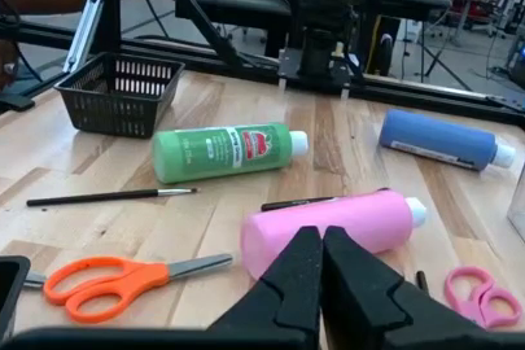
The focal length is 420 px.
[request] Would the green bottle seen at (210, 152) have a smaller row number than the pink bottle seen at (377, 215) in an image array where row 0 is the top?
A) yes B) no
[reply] A)
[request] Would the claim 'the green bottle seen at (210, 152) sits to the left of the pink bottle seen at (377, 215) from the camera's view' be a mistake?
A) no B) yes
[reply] A)
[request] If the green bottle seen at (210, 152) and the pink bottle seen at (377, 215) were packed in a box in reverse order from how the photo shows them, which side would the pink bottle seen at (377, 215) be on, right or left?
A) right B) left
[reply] B)
